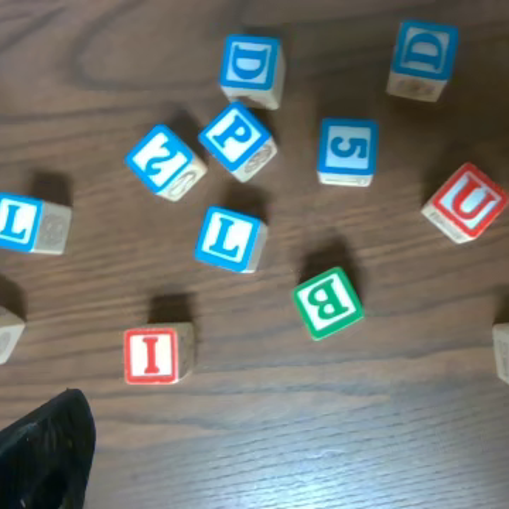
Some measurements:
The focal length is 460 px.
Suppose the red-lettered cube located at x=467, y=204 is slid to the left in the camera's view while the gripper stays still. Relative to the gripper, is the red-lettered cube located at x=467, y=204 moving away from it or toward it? Toward it.
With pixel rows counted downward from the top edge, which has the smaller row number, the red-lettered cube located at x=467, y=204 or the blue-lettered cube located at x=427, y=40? The blue-lettered cube.
